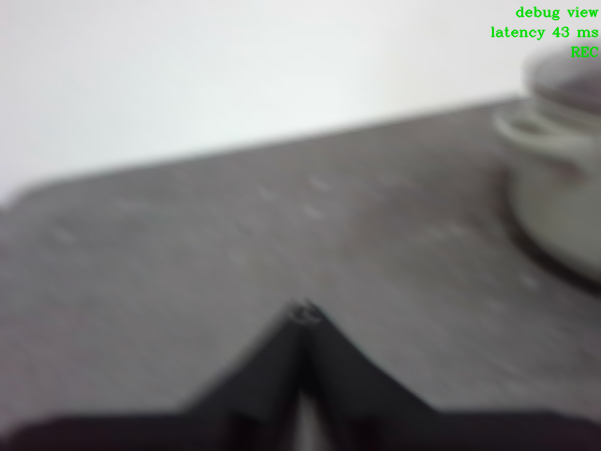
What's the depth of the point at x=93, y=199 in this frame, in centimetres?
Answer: 66 cm
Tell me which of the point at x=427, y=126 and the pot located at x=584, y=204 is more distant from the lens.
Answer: the point at x=427, y=126
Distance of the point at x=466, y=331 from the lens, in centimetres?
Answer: 34 cm
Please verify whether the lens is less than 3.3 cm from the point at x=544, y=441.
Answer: no
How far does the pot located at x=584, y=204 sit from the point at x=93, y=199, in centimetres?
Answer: 58 cm
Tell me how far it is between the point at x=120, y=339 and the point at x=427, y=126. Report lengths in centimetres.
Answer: 51 cm
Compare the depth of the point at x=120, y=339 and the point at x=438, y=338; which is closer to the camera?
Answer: the point at x=438, y=338
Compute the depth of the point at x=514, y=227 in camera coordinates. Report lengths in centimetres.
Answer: 44 cm
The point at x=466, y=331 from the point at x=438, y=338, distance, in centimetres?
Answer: 2 cm
